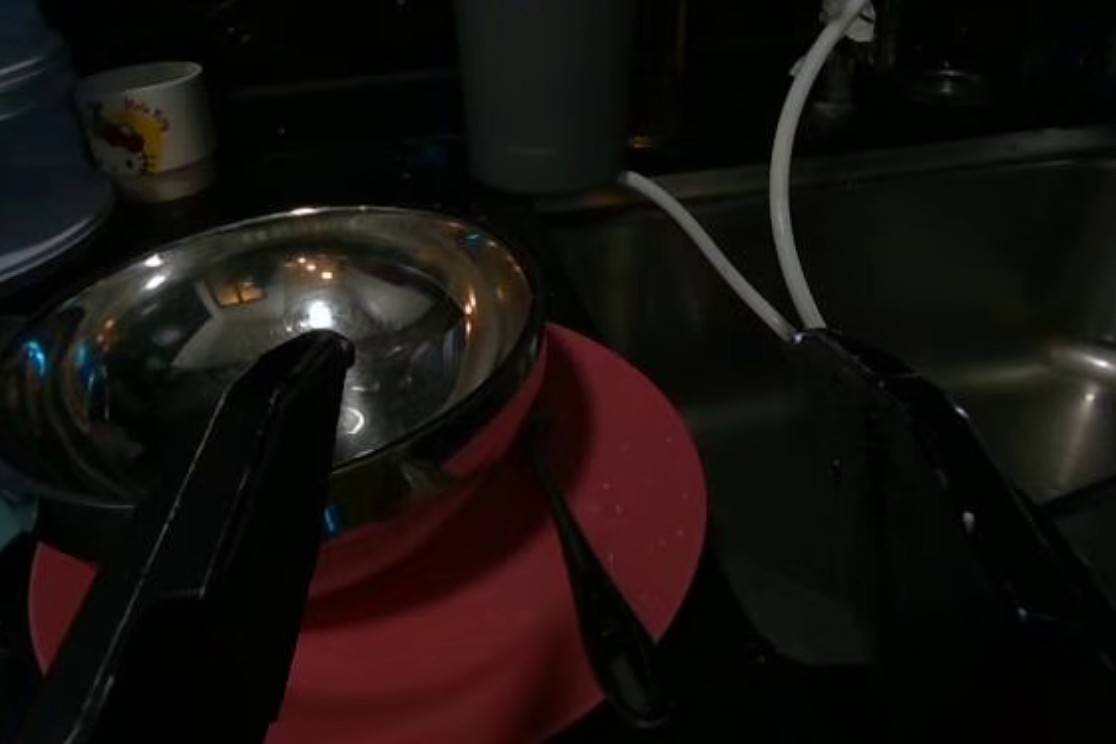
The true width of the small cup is 78 millimeters.
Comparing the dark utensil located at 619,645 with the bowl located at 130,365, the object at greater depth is the bowl.
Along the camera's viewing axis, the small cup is 518 millimeters out.
